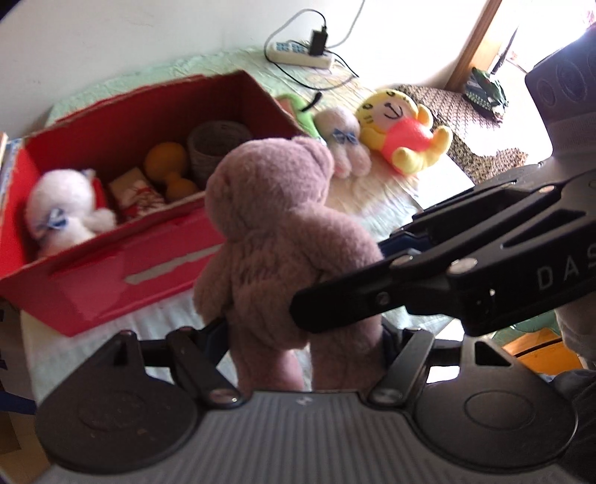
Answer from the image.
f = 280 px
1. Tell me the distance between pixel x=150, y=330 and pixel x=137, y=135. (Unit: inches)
8.7 inches.
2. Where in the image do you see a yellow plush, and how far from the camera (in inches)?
x=402, y=130, 15.5 inches
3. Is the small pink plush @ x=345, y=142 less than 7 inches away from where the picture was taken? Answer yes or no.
No.
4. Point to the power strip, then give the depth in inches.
x=298, y=54, 22.2 inches
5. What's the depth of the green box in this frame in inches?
I can't find the green box in this picture.
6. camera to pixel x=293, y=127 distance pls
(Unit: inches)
9.2 inches.
